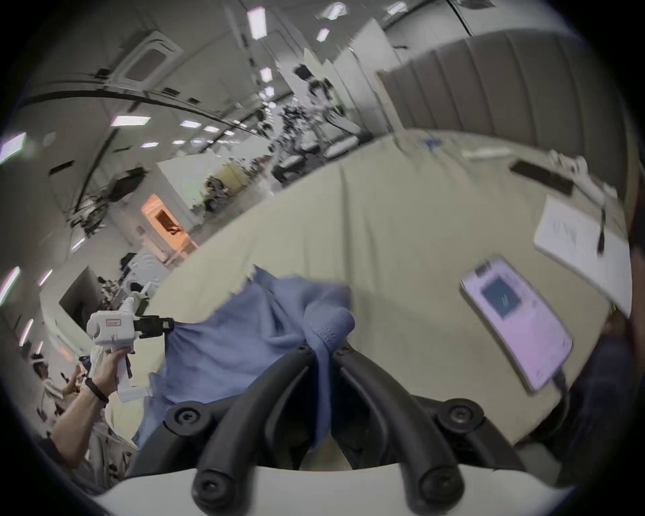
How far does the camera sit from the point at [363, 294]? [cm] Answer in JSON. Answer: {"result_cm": 25.1}
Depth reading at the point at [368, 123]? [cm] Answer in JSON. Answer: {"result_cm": 323.4}
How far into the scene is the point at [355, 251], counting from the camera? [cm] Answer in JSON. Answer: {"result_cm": 32.0}
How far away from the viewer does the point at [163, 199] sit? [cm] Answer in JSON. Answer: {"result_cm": 540.2}
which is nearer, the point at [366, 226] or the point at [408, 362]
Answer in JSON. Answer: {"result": "point at [408, 362]"}
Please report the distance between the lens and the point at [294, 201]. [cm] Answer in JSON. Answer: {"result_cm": 71.3}
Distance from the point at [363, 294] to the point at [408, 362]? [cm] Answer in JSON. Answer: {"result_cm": 11.0}
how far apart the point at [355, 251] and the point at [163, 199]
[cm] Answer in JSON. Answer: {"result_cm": 826.0}
